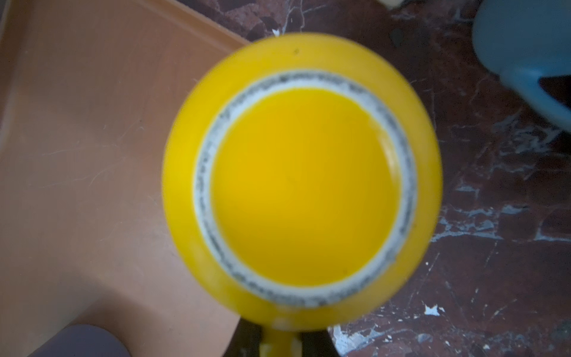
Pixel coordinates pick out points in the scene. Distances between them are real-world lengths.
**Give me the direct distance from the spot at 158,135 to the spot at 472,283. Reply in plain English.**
About 26.4 cm.

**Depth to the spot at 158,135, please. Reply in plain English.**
Somewhere near 15.3 cm.

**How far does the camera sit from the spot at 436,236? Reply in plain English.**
It's 15.2 cm away.

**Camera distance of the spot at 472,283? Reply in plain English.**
Its depth is about 15.4 cm.

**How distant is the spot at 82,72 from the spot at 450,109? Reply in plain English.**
Roughly 27.1 cm.

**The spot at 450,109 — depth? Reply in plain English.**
I'd estimate 14.1 cm.

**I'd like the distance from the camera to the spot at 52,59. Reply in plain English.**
Close to 15.2 cm.

